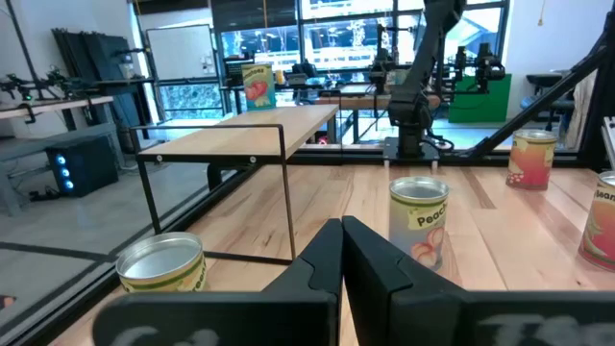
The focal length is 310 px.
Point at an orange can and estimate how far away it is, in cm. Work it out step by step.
Position in the image: (530, 162)
Opposite edges: (525, 188), (536, 129)
Apparent size = √((536 − 525)² + (188 − 129)²) = 60 px
True size ≈ 10.7 cm
Distance = focal length × true size / apparent size = 310 × 10.7 / 60 = 55.3 cm
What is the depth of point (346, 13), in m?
3.90
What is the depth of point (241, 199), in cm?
60.7
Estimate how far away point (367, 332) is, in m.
0.07
